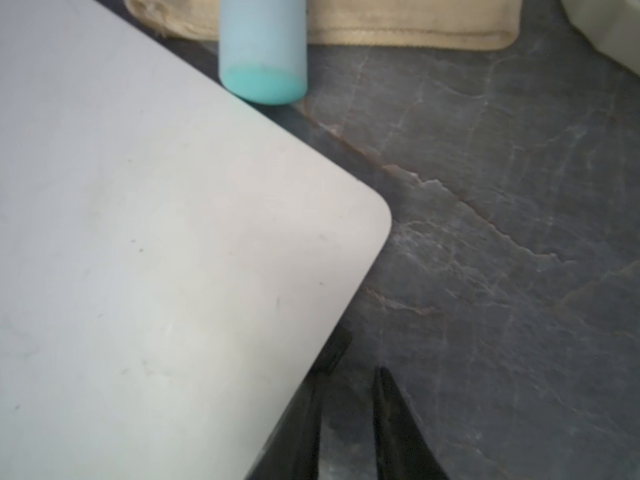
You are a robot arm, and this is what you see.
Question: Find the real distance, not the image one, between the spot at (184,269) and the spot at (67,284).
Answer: Approximately 37 mm.

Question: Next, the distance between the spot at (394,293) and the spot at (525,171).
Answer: I get 62 mm.

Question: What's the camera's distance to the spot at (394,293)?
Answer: The camera is 94 mm from the spot at (394,293).

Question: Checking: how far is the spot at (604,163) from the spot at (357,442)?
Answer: 128 mm or so.

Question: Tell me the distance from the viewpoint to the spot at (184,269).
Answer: Depth: 90 mm.

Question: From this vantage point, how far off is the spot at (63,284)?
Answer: Looks like 93 mm.

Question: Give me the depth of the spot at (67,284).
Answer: The spot at (67,284) sits about 93 mm away.

